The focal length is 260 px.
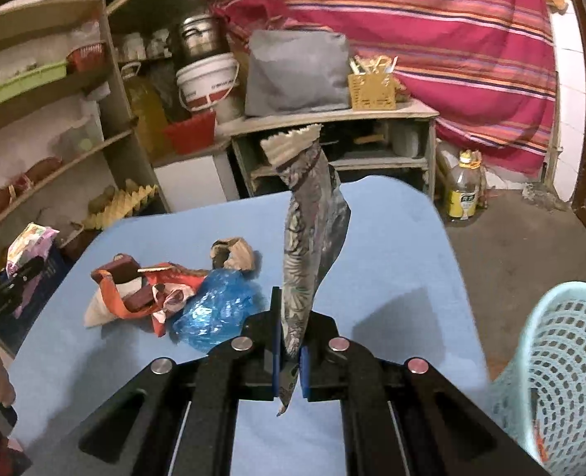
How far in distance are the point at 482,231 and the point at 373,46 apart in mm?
996

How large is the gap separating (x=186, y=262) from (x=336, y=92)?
771 millimetres

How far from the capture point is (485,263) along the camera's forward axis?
836mm

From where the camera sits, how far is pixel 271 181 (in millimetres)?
1134

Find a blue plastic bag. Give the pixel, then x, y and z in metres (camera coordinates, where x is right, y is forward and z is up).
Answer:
[219,307], at (-0.074, 0.243, -0.070)

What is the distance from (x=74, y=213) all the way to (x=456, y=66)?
1.820 metres

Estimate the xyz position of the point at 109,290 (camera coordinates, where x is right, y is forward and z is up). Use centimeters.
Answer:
(-24.4, 27.2, -7.2)

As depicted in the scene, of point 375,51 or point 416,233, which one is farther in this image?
point 375,51

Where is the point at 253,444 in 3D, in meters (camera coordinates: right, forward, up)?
(-0.030, 0.156, -0.169)

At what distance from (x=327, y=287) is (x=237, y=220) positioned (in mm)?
221

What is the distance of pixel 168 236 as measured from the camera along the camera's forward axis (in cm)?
44.4

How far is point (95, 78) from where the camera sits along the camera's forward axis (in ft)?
2.066

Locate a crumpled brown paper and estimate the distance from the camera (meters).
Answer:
(235, 253), 0.318 meters

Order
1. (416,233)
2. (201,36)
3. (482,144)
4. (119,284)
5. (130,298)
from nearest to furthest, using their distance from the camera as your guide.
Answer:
(130,298)
(416,233)
(119,284)
(201,36)
(482,144)

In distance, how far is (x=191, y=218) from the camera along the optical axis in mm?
476

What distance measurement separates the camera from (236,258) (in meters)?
0.315

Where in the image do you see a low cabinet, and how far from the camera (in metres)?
[335, 142], 0.914 metres

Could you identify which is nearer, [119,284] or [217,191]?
[119,284]

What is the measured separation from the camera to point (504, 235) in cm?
91.6

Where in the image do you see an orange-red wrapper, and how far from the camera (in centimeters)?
[114,302], 26.5 centimeters

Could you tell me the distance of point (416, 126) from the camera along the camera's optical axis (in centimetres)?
76.7

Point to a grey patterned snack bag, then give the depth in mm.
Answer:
(306,233), 70 mm

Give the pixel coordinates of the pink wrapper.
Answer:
(30,241)
